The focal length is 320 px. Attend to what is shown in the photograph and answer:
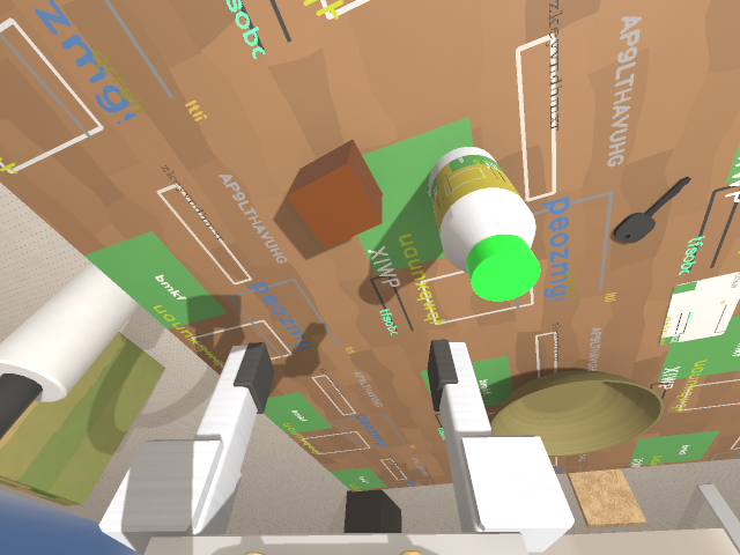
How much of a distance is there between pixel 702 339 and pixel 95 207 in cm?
55.9

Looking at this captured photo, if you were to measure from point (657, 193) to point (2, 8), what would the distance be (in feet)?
1.346

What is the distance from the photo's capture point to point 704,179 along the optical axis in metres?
0.220

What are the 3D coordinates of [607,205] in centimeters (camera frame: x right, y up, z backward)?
(17.1, 5.2, -23.4)

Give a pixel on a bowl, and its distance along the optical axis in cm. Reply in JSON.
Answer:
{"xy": [579, 412], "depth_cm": 41.0}

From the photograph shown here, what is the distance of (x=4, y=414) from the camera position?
347mm

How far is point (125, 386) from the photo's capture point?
1.423 meters

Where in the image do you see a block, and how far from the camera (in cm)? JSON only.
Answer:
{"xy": [337, 195], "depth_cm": 19.1}

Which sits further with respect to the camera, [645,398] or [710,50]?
[645,398]

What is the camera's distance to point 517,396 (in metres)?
0.341

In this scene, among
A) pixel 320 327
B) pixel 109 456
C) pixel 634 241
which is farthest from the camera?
pixel 109 456

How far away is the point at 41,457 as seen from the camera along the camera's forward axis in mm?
1106

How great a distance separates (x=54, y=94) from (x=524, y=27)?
0.277 metres

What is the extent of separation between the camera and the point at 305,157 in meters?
0.220

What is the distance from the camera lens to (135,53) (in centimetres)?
18.5

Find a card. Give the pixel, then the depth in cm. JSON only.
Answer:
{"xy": [701, 309], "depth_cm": 29.6}

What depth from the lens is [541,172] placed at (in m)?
0.221

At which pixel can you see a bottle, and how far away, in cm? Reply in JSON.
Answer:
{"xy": [483, 224], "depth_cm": 15.3}

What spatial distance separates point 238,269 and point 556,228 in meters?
0.263

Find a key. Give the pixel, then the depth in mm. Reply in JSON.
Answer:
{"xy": [645, 221], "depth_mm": 238}

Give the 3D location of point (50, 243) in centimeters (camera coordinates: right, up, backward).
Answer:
(-113.3, 12.1, -115.1)

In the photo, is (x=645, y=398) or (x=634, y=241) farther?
(x=645, y=398)
